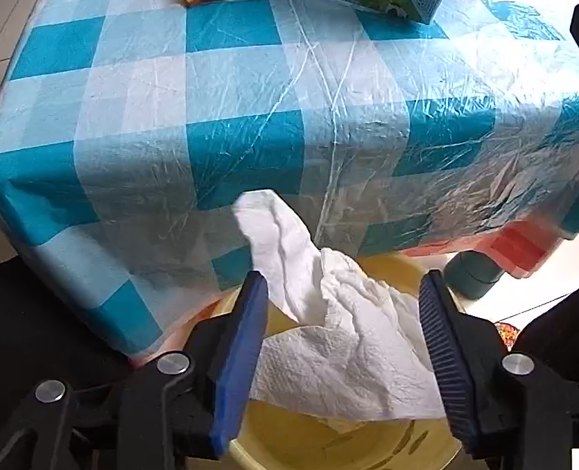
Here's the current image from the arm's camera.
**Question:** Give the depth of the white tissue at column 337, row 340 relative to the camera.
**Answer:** Approx. 0.133 m

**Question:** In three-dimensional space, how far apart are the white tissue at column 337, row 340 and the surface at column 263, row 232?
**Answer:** Approx. 0.047 m

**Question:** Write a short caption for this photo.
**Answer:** Gripper holding crumpled white tissue over a bin

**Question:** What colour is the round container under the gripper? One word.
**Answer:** Yellow

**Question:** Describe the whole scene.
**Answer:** Two dark gripper fingers are around a crumpled white tissue, above a round yellow container. Behind it, a shiny blue and white checked plastic cover hangs over the edge of a table. Parts of a few other objects show on the table and near the floor.

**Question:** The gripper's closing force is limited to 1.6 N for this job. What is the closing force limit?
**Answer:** The closing force limit is 1.6 N.

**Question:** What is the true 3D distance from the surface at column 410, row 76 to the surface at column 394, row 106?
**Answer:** Approx. 0.027 m

